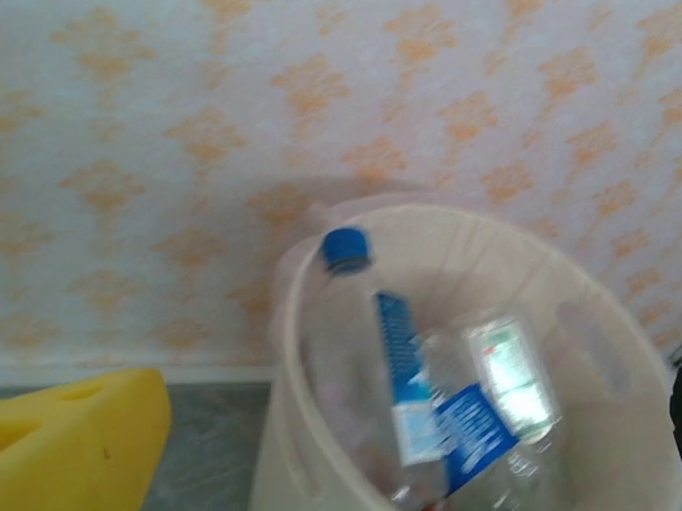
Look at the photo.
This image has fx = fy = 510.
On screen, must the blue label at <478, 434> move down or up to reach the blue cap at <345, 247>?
Up.
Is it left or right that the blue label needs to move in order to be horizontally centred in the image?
Left.
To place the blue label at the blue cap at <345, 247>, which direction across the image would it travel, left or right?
Left.
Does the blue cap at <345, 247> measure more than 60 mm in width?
No.
